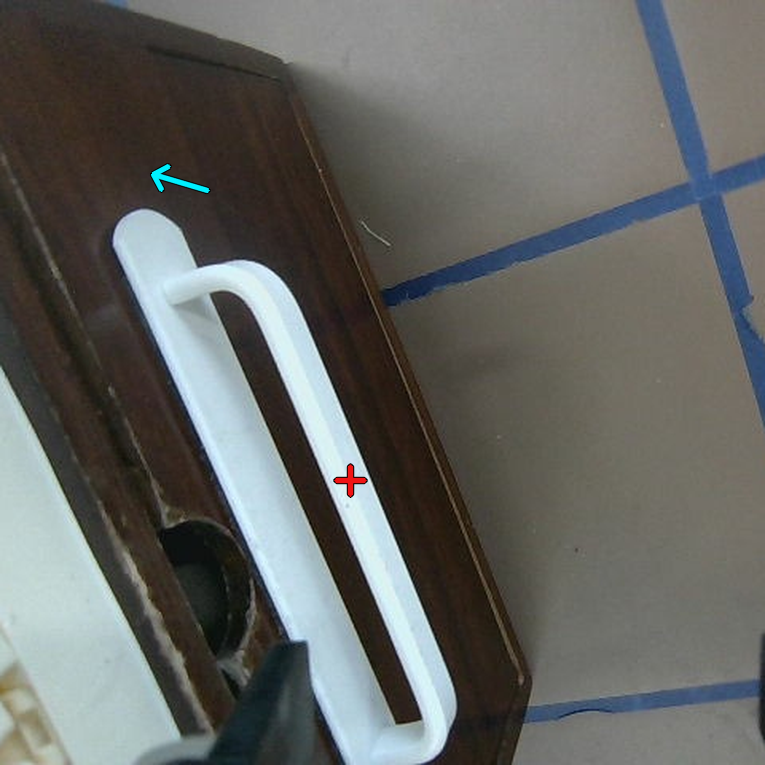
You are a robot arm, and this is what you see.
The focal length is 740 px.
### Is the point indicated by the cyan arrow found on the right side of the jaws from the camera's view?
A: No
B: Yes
A

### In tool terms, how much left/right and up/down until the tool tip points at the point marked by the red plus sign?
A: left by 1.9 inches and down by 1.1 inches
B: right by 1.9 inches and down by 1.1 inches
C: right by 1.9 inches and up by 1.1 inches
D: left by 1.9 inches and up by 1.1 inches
D

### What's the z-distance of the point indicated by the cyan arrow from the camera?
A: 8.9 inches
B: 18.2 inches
A

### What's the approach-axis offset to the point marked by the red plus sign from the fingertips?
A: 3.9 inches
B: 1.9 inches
B

